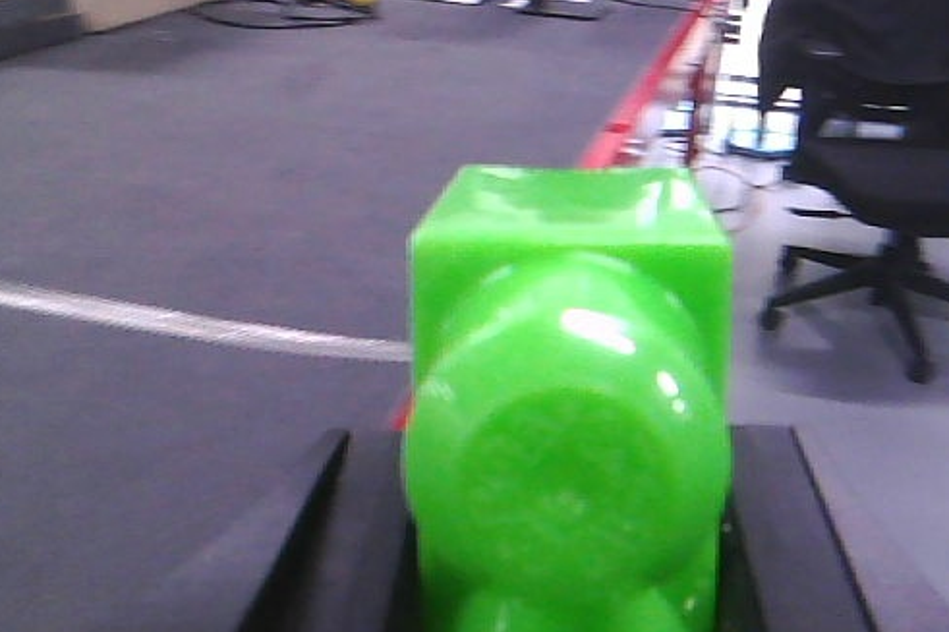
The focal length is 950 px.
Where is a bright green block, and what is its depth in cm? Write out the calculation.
Location: (567, 435)
Endpoints: (407, 443), (727, 449)
Span in pixels = √((727 − 407)² + (449 − 443)²) = 320 px
True span ≈ 3.0 cm
Depth = focal length × true span / span in pixels = 950 × 3.0 / 320 = 8.9 cm
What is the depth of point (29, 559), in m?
0.489
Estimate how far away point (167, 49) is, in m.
1.550
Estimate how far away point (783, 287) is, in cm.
263.8
